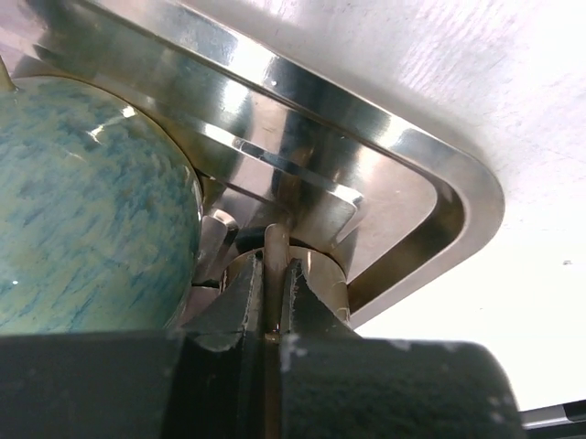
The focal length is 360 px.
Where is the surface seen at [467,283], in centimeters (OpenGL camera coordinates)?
(8.5, -2.9, -17.3)

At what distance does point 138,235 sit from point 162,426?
0.08 meters

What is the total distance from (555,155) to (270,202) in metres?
0.10

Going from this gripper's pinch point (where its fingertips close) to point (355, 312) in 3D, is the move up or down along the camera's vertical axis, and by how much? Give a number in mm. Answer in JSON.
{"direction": "down", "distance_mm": 31}

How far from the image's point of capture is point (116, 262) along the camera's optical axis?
9.7 centimetres

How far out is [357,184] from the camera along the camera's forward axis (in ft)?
0.45

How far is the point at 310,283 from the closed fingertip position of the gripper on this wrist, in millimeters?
18

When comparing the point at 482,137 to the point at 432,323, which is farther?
the point at 432,323

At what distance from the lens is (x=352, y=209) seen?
0.15 meters

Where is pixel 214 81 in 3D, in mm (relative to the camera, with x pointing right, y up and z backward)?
(-25, 46, -116)

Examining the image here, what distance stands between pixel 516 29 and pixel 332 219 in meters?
0.09

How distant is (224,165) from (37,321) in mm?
82

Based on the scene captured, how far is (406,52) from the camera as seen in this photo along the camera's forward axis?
0.325 ft

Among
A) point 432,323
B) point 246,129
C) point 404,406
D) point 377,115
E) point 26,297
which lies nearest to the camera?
point 404,406

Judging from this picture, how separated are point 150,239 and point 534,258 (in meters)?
0.15

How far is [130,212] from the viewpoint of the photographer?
0.344 ft

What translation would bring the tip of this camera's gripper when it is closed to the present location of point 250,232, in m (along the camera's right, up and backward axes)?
(-0.014, 0.013, -0.023)

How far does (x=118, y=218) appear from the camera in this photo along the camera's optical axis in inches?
3.98

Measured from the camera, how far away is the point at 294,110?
0.388 feet

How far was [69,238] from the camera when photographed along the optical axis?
8.9 cm

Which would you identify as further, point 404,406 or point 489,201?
point 489,201

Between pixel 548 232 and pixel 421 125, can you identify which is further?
pixel 548 232

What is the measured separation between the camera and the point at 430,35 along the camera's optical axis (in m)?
0.10

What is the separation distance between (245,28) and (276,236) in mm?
72

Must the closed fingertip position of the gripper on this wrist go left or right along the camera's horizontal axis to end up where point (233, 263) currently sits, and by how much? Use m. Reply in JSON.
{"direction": "left", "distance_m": 0.023}

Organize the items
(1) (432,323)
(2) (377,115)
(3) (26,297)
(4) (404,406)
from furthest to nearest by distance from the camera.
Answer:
(1) (432,323)
(2) (377,115)
(3) (26,297)
(4) (404,406)

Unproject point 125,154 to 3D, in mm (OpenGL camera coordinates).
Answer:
(-51, 22, -111)
